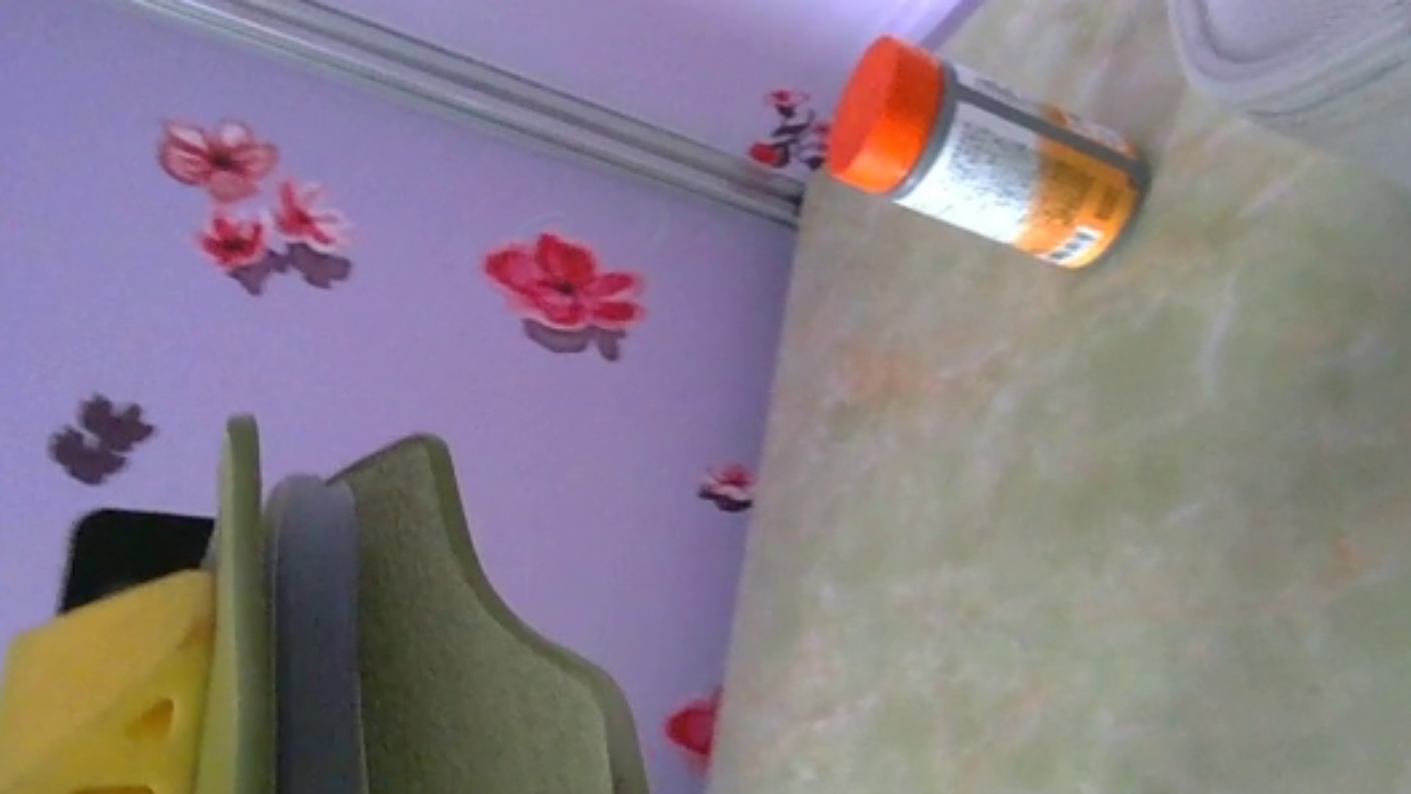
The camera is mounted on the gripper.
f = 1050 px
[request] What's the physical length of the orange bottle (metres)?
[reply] ~0.114 m
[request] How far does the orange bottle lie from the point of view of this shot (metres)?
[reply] ~0.354 m
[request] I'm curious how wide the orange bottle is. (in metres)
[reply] ~0.048 m
